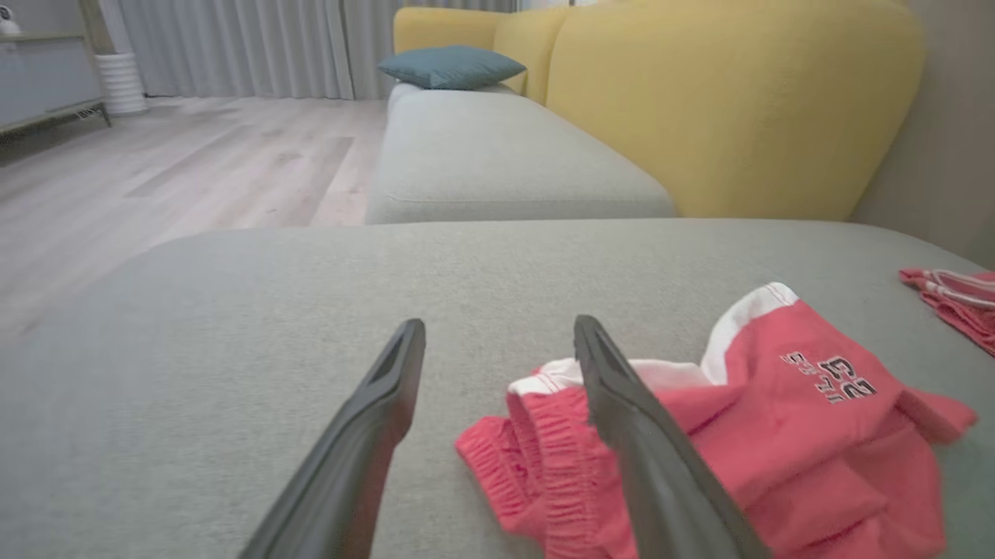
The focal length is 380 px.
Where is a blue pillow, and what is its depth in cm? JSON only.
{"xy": [457, 67], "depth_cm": 151.2}
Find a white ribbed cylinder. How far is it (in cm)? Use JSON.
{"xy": [126, 103], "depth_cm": 235.2}
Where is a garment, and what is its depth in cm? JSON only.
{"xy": [810, 429], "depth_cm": 16.1}
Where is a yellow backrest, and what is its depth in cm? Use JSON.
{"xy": [748, 94], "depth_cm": 58.4}
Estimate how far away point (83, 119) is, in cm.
226.2
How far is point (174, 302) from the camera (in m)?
0.296
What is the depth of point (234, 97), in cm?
311.4
